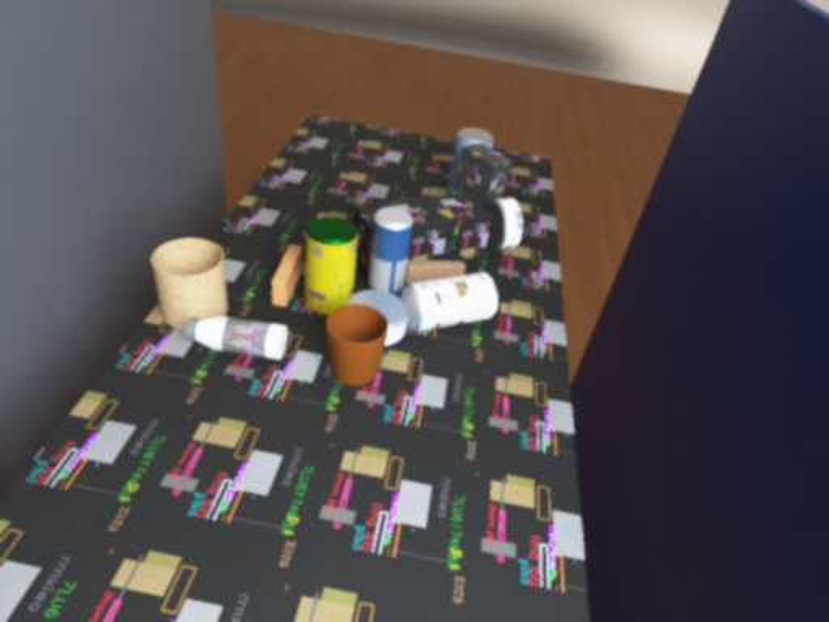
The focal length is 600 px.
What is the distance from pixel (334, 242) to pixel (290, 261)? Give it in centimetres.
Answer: 11.8 centimeters
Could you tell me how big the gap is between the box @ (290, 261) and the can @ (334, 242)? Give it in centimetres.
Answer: 2.1 centimeters
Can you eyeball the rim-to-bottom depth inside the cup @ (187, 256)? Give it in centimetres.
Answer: 7.9 centimeters
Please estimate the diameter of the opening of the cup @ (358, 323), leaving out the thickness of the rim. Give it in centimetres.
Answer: 6.8 centimeters
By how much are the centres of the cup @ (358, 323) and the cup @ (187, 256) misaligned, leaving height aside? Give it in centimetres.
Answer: 23.6 centimeters
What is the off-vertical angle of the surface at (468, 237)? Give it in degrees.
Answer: 0 deg
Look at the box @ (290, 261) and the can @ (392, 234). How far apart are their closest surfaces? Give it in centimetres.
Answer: 10.3 centimeters
